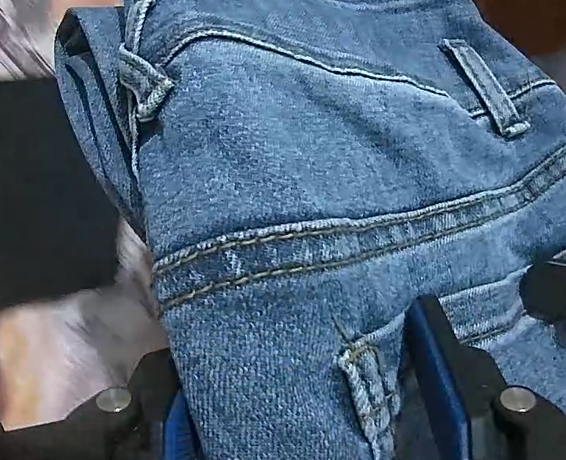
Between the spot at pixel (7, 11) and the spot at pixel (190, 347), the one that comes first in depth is the spot at pixel (190, 347).
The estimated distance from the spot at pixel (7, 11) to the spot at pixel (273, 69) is 47 cm.
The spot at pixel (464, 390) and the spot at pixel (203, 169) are 7 cm apart.
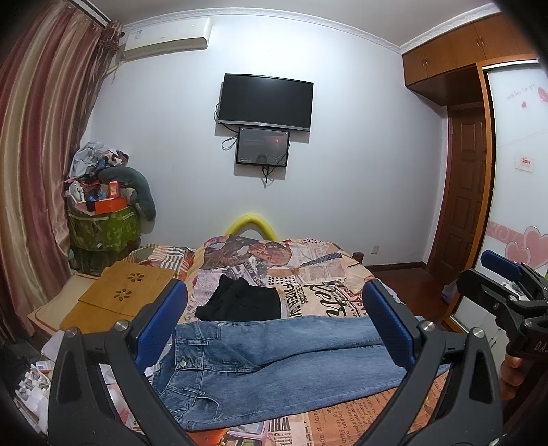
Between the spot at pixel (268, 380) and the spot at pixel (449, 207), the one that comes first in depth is the spot at pixel (268, 380).
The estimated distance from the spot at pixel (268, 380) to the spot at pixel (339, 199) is 166 cm.
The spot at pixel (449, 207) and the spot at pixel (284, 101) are 204 cm apart.
